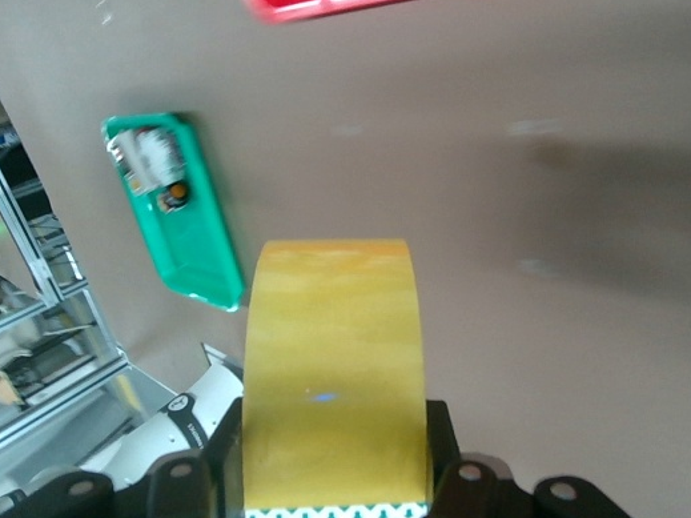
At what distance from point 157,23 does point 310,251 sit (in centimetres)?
65.5

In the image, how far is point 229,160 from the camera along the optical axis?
0.73 metres

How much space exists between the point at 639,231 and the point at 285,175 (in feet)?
1.37

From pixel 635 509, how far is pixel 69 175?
1.24 meters

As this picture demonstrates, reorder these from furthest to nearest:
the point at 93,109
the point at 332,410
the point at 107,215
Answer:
the point at 107,215
the point at 93,109
the point at 332,410

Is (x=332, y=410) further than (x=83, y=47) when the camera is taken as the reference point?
No

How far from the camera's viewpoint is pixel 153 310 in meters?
1.24

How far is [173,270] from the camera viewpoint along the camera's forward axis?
3.317 ft

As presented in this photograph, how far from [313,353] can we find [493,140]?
343 millimetres

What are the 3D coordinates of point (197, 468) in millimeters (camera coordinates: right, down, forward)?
(-33, 47, 120)

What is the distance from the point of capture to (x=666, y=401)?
0.44 metres

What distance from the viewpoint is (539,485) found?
11.1cm

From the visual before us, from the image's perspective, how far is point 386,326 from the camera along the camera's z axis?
15.1cm

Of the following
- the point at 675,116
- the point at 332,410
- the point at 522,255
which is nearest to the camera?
the point at 332,410

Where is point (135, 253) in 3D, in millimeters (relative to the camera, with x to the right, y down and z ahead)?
(-459, -12, 1153)

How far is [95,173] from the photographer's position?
109.4 centimetres

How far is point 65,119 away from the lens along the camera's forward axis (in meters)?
1.07

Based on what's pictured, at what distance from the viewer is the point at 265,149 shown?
2.171 feet

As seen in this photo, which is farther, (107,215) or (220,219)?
(107,215)

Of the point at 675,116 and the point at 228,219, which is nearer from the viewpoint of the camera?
the point at 675,116

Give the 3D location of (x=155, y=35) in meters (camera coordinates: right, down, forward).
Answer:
(-0.262, -0.308, 0.712)

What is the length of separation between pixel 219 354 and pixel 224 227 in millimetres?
378

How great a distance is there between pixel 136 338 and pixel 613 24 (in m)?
1.39
